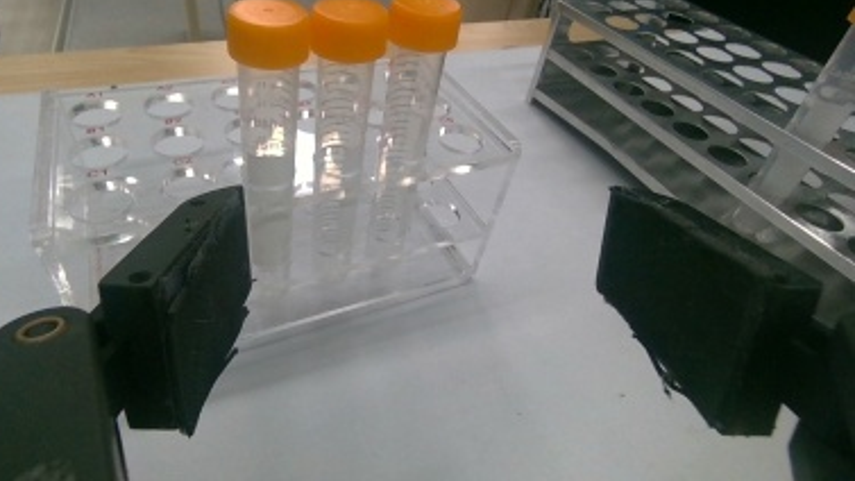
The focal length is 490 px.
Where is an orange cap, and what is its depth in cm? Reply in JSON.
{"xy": [268, 32], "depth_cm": 11.7}
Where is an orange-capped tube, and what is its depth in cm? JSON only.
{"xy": [348, 19], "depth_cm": 12.5}
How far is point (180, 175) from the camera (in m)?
0.152
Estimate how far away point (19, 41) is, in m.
1.747
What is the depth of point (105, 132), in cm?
16.4
